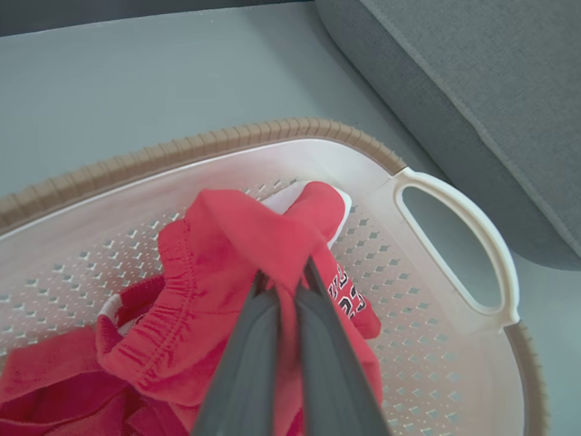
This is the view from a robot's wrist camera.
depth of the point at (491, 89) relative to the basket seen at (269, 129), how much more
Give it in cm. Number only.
14
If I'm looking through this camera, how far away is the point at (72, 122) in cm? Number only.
27
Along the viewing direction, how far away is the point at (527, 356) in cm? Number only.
16
